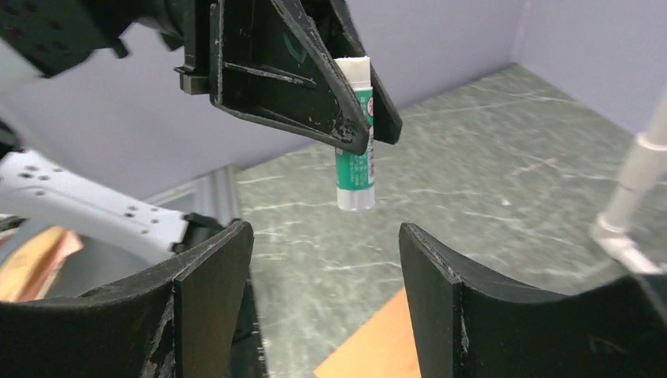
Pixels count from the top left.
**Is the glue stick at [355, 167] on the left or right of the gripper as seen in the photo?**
right

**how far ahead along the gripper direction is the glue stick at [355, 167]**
33 millimetres

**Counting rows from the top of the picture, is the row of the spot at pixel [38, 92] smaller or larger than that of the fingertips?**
smaller

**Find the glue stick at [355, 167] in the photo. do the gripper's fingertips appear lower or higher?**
lower

